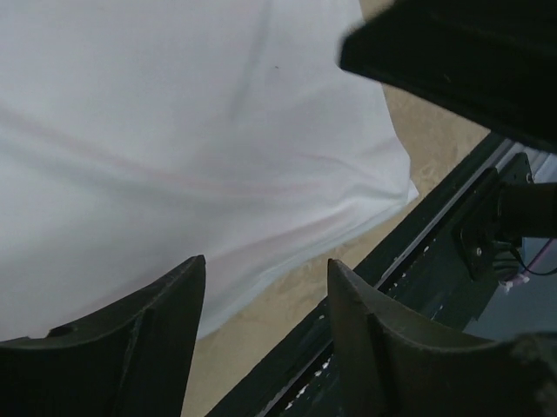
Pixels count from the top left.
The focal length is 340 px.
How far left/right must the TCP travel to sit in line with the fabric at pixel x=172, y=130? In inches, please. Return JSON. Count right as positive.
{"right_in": -2.2}
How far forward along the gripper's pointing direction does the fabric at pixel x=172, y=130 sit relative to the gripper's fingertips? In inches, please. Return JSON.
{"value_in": 3.3}
